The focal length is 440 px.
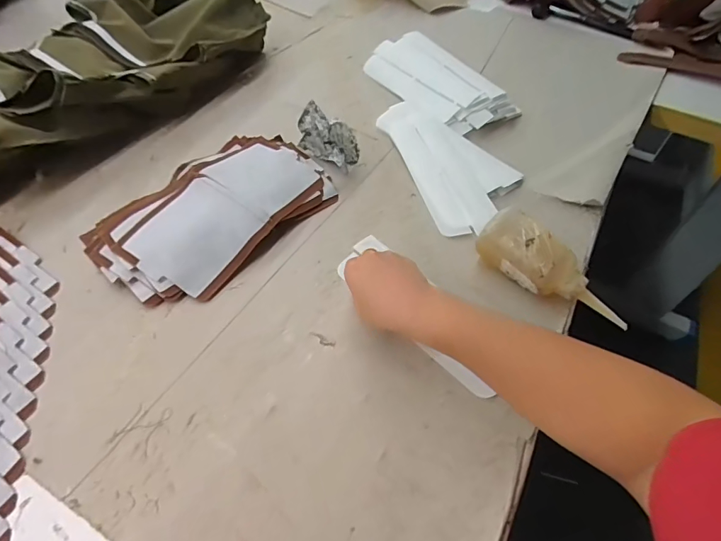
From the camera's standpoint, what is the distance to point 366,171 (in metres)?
0.604

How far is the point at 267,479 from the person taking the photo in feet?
1.172

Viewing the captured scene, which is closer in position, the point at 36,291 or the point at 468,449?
the point at 468,449

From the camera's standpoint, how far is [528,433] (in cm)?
37.8

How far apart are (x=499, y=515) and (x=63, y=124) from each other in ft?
2.128

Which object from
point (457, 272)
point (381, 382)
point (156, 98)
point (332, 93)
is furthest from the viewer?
point (332, 93)

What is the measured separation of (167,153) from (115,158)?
6.8 centimetres

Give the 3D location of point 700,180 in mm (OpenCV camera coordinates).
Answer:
(1201, -319, 1551)

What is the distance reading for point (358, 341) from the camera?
1.436ft

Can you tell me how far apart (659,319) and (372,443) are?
1.342 m

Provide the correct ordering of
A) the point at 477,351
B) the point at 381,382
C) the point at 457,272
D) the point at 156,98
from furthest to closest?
the point at 156,98 > the point at 457,272 > the point at 381,382 > the point at 477,351

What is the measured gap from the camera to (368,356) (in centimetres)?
42.8

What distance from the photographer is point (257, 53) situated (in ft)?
2.537

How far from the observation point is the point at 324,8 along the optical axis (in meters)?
0.896

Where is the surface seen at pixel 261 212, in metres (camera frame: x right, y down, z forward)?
(-0.117, -0.069, 0.519)

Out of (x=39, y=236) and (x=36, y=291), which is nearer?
(x=36, y=291)

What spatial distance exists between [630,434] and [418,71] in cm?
61.8

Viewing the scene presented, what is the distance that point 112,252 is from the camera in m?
0.485

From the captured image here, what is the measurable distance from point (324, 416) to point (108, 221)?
35.4 cm

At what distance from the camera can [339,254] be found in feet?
1.693

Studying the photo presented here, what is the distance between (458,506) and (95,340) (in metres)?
0.371

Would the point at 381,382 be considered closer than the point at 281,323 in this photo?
Yes

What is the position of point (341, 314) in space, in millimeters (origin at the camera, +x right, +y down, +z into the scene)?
(-20, 45, 458)
